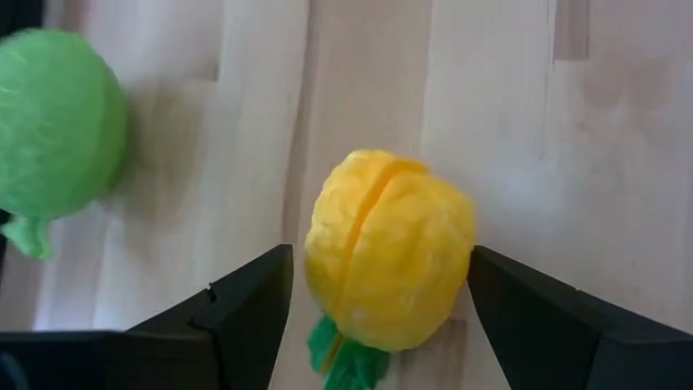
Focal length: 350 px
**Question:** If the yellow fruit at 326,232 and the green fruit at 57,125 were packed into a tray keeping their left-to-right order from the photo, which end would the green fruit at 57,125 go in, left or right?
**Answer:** Left

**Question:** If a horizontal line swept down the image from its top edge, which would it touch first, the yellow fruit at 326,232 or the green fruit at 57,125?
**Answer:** The green fruit

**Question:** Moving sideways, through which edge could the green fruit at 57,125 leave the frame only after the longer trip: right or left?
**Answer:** Right

